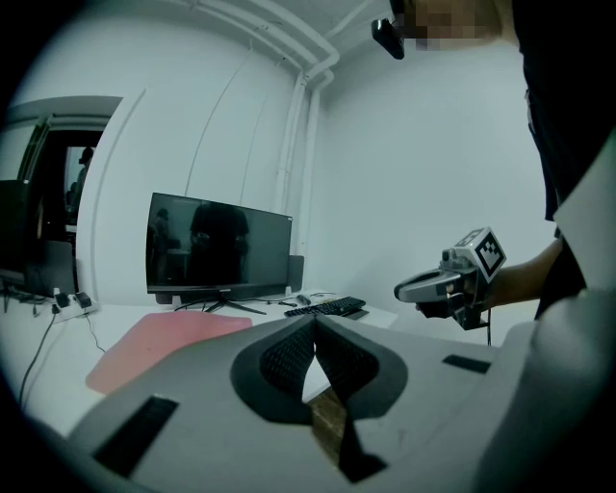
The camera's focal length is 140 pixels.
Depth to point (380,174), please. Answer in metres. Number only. 0.884
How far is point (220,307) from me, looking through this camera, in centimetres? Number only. 58.3
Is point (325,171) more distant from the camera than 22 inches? yes
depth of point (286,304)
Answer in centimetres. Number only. 73.7
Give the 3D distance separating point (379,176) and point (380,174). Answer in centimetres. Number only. 1.5
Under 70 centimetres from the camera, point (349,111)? no
